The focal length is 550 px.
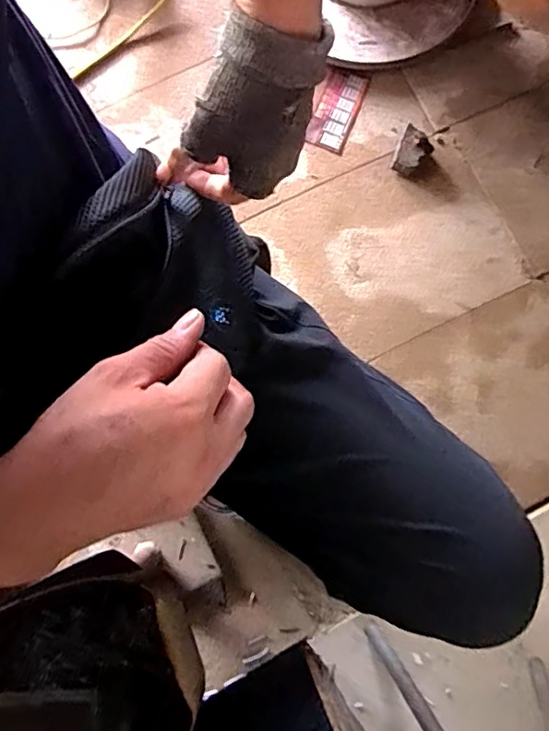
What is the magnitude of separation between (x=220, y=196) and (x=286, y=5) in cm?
14.5

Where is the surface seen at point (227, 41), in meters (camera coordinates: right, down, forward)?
(-0.029, -0.189, 0.303)

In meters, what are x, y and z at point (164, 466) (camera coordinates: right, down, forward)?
(-0.054, 0.047, 0.265)

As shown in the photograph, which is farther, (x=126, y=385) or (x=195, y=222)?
(x=195, y=222)

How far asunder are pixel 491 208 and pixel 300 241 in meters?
0.33

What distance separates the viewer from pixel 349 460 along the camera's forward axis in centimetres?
41.8

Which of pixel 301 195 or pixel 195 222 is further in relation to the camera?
pixel 301 195

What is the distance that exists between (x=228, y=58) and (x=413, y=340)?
26.10 inches

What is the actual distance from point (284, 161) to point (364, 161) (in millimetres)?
631

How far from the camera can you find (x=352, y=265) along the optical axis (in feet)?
3.00

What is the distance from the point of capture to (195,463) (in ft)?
0.89

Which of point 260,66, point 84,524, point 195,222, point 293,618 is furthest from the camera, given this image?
point 293,618

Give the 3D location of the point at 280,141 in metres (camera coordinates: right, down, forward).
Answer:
(0.002, -0.143, 0.339)

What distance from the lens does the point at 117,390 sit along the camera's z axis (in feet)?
0.88

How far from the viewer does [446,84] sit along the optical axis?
0.95 metres

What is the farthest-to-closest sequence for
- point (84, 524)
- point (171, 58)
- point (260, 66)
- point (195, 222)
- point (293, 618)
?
point (171, 58)
point (293, 618)
point (195, 222)
point (260, 66)
point (84, 524)

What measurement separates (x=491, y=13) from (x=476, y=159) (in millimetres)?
271

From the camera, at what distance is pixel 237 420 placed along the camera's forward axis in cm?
30.2

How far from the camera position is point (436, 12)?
0.95 meters

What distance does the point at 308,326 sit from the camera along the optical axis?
45.9 centimetres

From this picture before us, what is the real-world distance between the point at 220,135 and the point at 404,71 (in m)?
0.76

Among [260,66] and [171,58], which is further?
[171,58]

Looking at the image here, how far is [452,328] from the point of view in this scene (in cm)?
91.9
